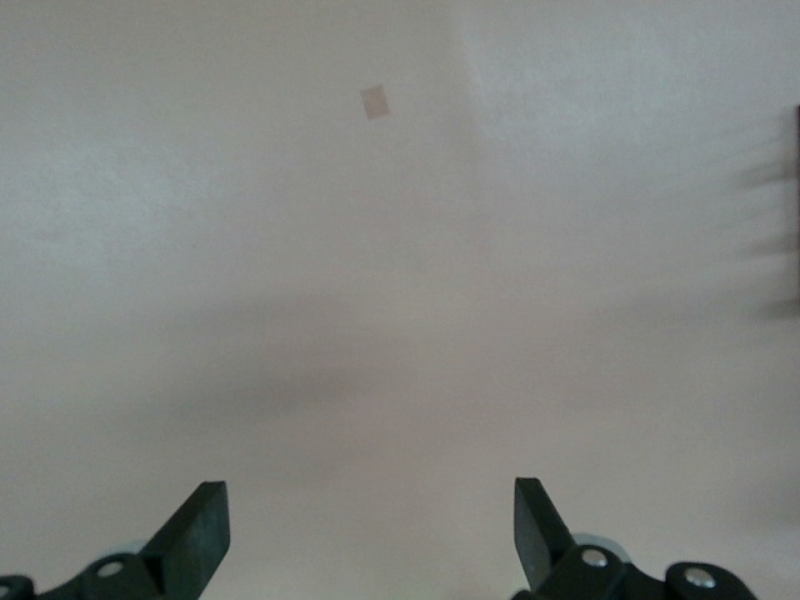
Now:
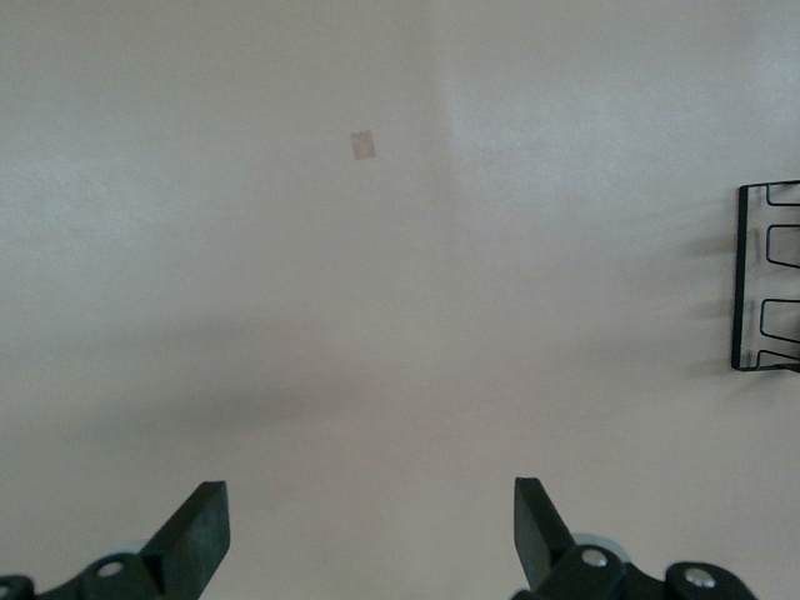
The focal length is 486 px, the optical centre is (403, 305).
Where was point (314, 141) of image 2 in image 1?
[323, 103]
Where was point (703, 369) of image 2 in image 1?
[767, 314]
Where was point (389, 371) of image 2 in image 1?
[421, 342]
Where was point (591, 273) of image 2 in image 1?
[634, 220]
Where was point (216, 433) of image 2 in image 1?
[251, 415]
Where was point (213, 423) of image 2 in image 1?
[246, 405]
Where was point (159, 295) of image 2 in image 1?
[180, 280]
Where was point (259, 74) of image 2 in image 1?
[259, 35]
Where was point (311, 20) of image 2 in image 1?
out of view
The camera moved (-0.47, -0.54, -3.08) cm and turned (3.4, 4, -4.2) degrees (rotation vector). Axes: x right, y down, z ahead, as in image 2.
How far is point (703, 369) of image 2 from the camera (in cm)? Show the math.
Match in image 1: (767, 314)
Lens distortion: small
Without the rotation = (767, 314) rotated by (-3.4, -4, 4.2) degrees = (715, 366)
Disparity in x = 715 - 703 = 12 px
Pixels from centre = 715 - 403 = 312 px
Depth = (focal length * move right - pixels from centre * move ahead) / disparity = (486 * (-0.47) - 312 * (-3.08)) / 12 = (-228.42 - (-960.96)) / 12 = 732.54 / 12 = 61.0 cm
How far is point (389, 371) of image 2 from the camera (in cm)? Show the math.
Match in image 1: (421, 342)
Lens distortion: small
Without the rotation = (421, 342) rotated by (-3.4, -4, 4.2) degrees = (383, 371)
Disparity in x = 383 - 389 = -6 px, too small to triangulate
Estimated depth ~ 58.7 cm
